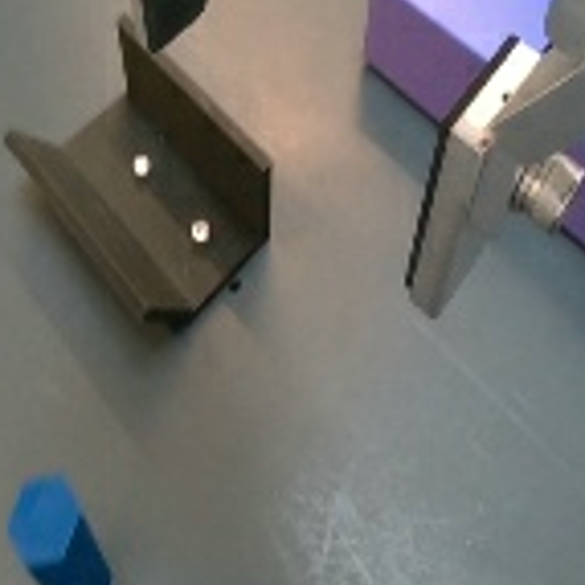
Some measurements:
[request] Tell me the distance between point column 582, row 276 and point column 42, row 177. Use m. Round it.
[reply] It comes to 0.29 m.
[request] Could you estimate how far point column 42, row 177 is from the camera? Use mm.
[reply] That's 324 mm.
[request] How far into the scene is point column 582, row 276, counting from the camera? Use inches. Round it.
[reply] Approximately 14 in.
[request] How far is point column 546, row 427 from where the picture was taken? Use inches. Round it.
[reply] 13 in from the camera.
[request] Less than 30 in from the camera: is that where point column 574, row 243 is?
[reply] Yes
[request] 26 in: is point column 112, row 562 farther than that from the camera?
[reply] No
